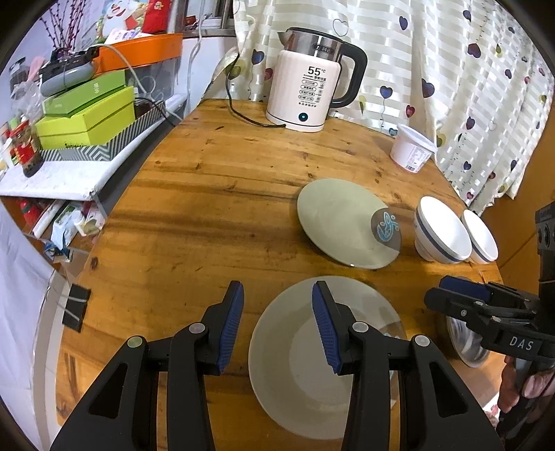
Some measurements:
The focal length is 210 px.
Which sits further from the lens, the white electric kettle @ x=305, y=86 or the table @ x=215, y=194?
Answer: The white electric kettle
The surface at x=168, y=245 or the surface at x=152, y=182: which one is nearer the camera?
Answer: The surface at x=168, y=245
What's the z-distance of the surface at x=400, y=283 from the camera? (in centimetres)
Answer: Approx. 22.8 cm
What distance separates the table @ x=215, y=194 from the surface at x=155, y=121? (in centimetres)
Answer: Approx. 31.3 cm
Determine the distance from the white electric kettle @ x=305, y=86 to the surface at x=113, y=196. (in centimetres)
Answer: Approx. 43.4 cm
Depth-wise, which is further back, the surface at x=244, y=204 or the surface at x=211, y=240?
Answer: The surface at x=244, y=204
The surface at x=113, y=196 is less than 60 cm from camera, true?
Answer: Yep
If I'm looking through this camera, how far away is the surface at x=155, y=121? (in centimetres)
Answer: Approx. 38.8 cm
